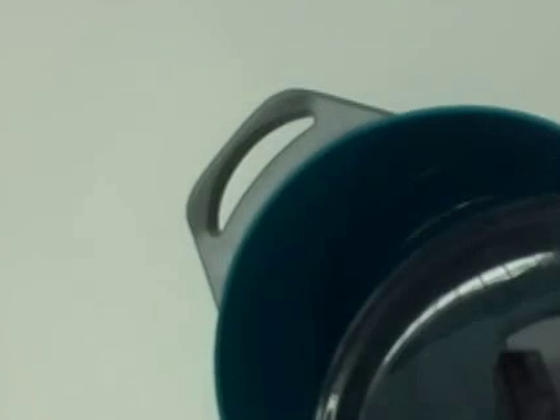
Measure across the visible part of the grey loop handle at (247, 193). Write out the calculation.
Actual size ≈ 5.1 cm
Edges: (195, 251), (338, 96)
Apparent size = √((338 − 195)² + (251 − 96)²) = 211 px
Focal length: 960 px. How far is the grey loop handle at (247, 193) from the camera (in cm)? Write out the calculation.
Distance = focal length × actual size / apparent size = 960 × 5.1 / 211 = 23.2 cm
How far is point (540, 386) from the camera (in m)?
0.150
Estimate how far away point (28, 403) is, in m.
0.344
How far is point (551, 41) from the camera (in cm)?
29.2
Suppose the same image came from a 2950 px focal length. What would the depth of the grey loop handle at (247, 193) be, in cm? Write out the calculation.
Distance = focal length × actual size / apparent size = 2950 × 5.1 / 211 = 71.3 cm
